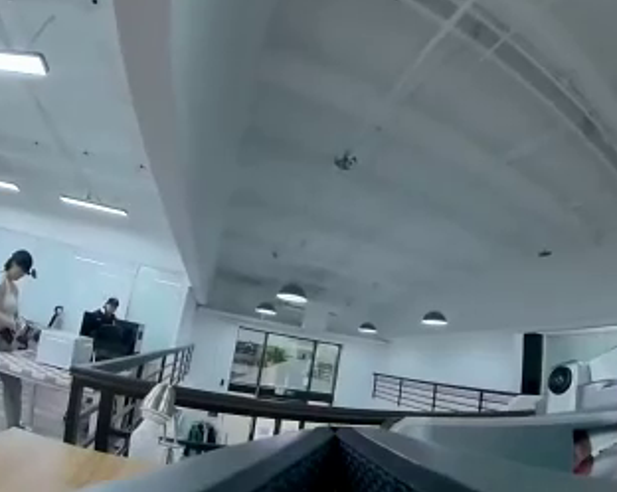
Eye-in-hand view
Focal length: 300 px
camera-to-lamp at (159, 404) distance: 45 centimeters.
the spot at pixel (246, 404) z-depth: 120 centimeters.
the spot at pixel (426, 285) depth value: 641 centimeters.
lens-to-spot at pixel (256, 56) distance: 245 centimeters.
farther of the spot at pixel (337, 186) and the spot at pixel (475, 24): The spot at pixel (337, 186).
